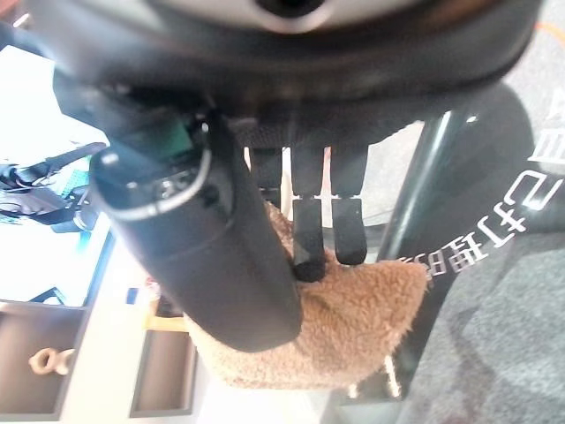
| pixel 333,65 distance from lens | 4.8 centimetres |
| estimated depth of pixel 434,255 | 22.3 centimetres |
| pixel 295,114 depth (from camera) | 6.0 centimetres |
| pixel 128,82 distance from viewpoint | 4.8 centimetres |
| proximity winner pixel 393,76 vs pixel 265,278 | pixel 393,76 |
